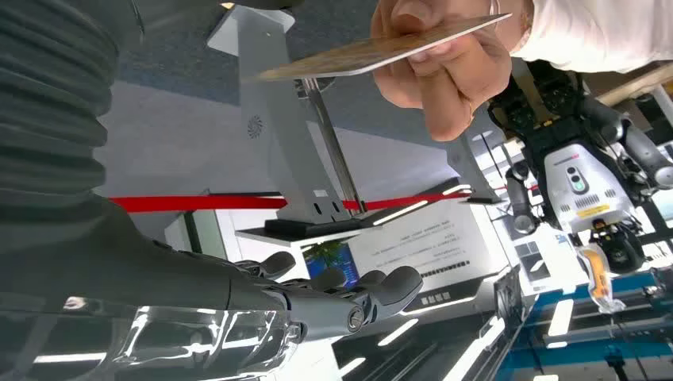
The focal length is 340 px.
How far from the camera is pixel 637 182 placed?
4.537 feet

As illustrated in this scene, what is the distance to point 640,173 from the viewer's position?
1397 millimetres

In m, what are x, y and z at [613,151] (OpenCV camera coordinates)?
(1.217, -0.191, 1.477)

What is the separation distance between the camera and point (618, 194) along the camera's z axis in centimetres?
136.2

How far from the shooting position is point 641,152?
4.586 ft

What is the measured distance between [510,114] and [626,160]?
509 mm

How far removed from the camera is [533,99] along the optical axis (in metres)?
1.623

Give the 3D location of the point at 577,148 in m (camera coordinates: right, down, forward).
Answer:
(1.037, -0.198, 1.450)

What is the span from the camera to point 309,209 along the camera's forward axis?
117.9cm

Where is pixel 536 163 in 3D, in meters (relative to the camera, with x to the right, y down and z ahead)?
(0.940, -0.149, 1.589)

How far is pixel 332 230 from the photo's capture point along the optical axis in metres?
1.211

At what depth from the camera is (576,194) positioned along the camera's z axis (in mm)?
1447

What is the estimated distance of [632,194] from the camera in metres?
1.370
